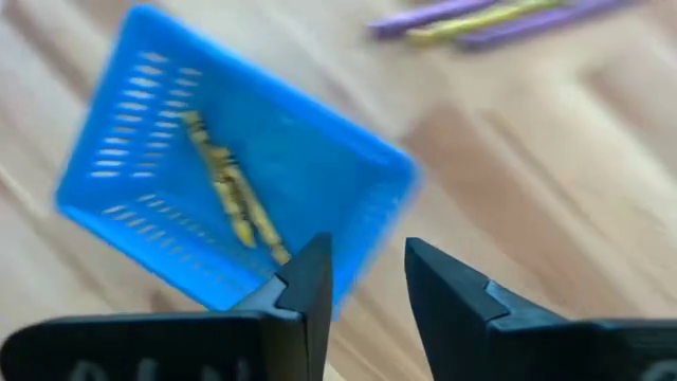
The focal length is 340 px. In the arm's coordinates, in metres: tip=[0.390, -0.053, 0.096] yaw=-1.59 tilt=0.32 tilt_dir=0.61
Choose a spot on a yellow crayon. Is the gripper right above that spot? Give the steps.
Yellow crayon: at (224, 184)
Spot straight below the gripper: (387, 223)
Offset right in the image ≈ -0.102 m
Offset up in the image ≈ 0.012 m
Image right, in the arm's axes = (cos(yaw), sin(yaw)) = (cos(-1.59), sin(-1.59)) = (-0.019, -1.000)
Image up, in the arm's axes = (-sin(yaw), cos(yaw)) = (1.000, -0.019)
Move = offset right * image right + offset up * image up = -0.102 * (-0.019, -1.000) + 0.012 * (1.000, -0.019) = (0.014, 0.102) m
Target = tip + move = (0.390, -0.053) + (0.014, 0.102) = (0.404, 0.049) m
Distance to move = sqrt(0.014^2 + 0.102^2) = 0.103 m
Lined up (within 0.02 m)? 0.103 >= 0.02, so no
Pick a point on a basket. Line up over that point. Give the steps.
Basket: at (330, 178)
Spot straight below the gripper: (387, 223)
Offset right in the image ≈ -0.037 m
Offset up in the image ≈ 0.016 m
Image right, in the arm's axes = (cos(yaw), sin(yaw)) = (cos(-1.59), sin(-1.59)) = (-0.019, -1.000)
Image up, in the arm's axes = (-sin(yaw), cos(yaw)) = (1.000, -0.019)
Move = offset right * image right + offset up * image up = -0.037 * (-0.019, -1.000) + 0.016 * (1.000, -0.019) = (0.017, 0.037) m
Target = tip + move = (0.390, -0.053) + (0.017, 0.037) = (0.407, -0.016) m
Distance to move = sqrt(0.017^2 + 0.037^2) = 0.041 m
Lined up before moving (within 0.02 m)? 0.041 >= 0.02, so no
